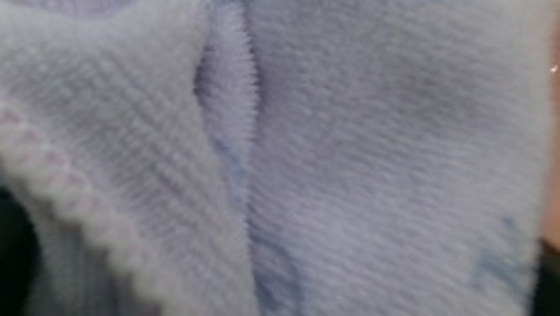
1. Quick check: how far is the pale lilac cloth near x=255, y=138 from the spot at pixel x=465, y=160?
[a] 42 mm
[b] 30 mm
[b] 30 mm
2. How far back from the lens is the pale lilac cloth near x=255, y=138?
[a] 44 mm
[b] 83 mm
[b] 83 mm
3. depth of the spot at pixel x=409, y=62
[a] 38 mm
[b] 162 mm
[c] 18 mm
[d] 78 mm
[d] 78 mm
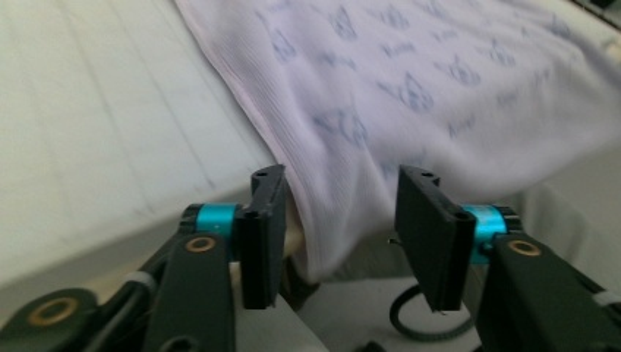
4. Quick check: how far is the spot at pixel x=119, y=40 from the spot at pixel x=57, y=169?
[a] 72 mm
[b] 35 mm
[a] 72 mm
5. How far back from the lens is the spot at pixel x=125, y=93?
[a] 75 mm
[b] 26 mm
[c] 125 mm
[d] 44 mm
[c] 125 mm
6. depth of the spot at pixel x=142, y=169
[a] 108 mm
[b] 56 mm
[c] 15 mm
[d] 29 mm
[a] 108 mm
